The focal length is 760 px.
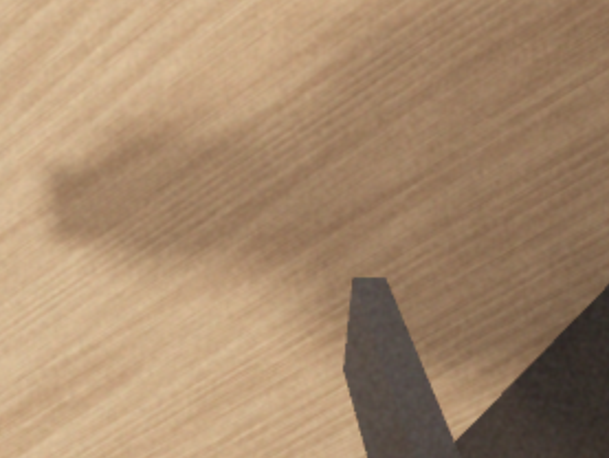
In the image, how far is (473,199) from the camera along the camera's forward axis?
0.466ft

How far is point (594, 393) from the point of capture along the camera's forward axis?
0.146m

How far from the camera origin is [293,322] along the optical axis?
0.151 m

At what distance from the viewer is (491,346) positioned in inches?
6.26

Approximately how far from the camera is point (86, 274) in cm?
14.0

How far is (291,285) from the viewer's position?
0.146 meters

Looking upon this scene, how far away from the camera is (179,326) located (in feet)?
0.486

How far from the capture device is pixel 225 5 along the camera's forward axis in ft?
0.389

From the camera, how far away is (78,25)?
11.7cm
